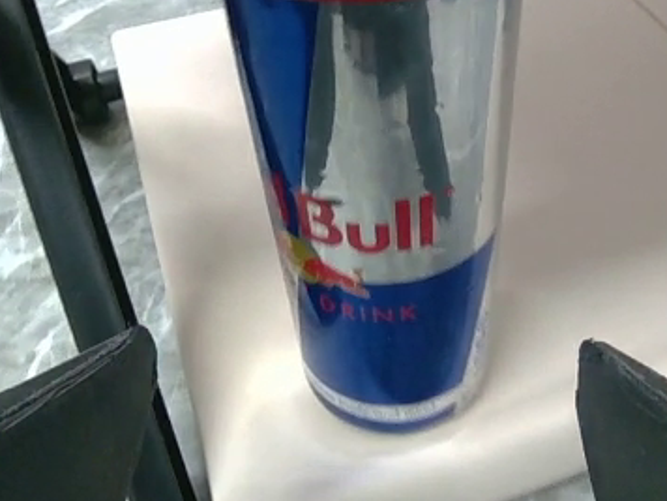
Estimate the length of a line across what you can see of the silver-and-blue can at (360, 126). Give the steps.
Actual span ~ 4.7 cm
Opposite edges: (251, 126), (508, 126)
Span in pixels = 508 - 251 = 257 px
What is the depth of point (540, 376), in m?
0.211
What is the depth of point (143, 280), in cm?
27.2
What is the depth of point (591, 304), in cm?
22.6
